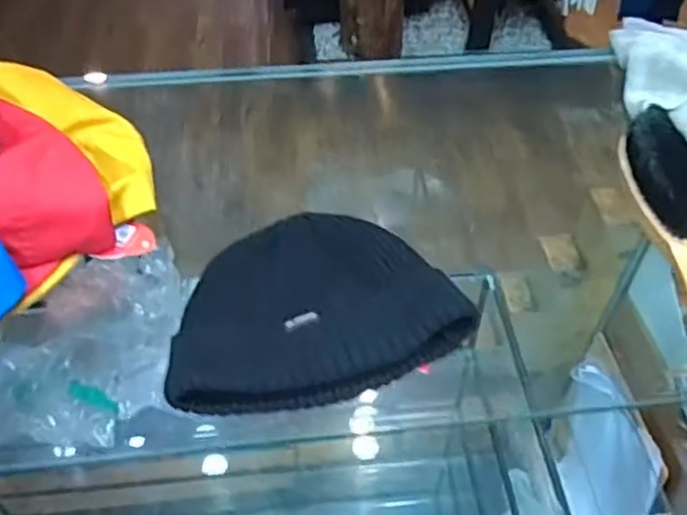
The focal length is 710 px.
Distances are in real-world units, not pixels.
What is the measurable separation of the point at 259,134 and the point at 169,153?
1.158 feet

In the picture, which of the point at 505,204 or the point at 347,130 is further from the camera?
the point at 347,130

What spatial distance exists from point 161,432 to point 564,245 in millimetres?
950

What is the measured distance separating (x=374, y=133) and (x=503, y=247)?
82.1 cm

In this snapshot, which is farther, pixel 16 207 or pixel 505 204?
pixel 505 204

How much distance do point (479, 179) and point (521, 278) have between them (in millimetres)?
1377

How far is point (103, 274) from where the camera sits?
2.304 feet

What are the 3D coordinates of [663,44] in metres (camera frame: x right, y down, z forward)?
(0.308, -0.205, 0.682)

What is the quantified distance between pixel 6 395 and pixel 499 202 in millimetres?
1845

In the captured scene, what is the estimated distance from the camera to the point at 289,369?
438 mm

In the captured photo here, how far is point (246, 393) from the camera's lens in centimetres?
43.5

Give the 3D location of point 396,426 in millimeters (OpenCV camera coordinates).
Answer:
(114, 365, 1532)

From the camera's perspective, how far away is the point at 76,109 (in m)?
0.60

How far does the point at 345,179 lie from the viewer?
245.4 cm

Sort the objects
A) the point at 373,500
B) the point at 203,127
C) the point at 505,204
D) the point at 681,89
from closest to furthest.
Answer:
the point at 681,89
the point at 373,500
the point at 505,204
the point at 203,127

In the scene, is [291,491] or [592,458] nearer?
[592,458]

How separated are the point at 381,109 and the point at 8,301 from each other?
8.010ft

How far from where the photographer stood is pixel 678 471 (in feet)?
3.13

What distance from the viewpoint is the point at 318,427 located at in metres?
1.60

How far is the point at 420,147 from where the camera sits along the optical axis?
8.627ft

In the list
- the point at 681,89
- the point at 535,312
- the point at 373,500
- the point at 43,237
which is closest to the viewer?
the point at 43,237

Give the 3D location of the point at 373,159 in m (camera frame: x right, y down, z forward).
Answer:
(0.108, -0.354, 2.568)

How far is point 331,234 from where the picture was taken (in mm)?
514
